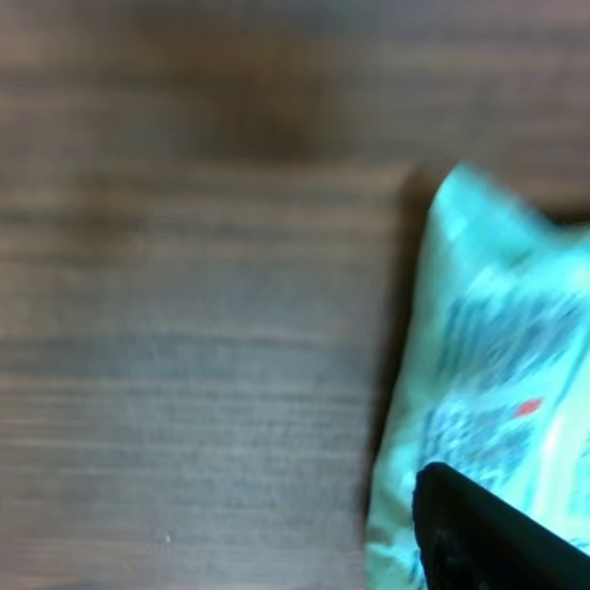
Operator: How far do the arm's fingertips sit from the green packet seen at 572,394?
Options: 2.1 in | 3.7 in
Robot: 3.7 in
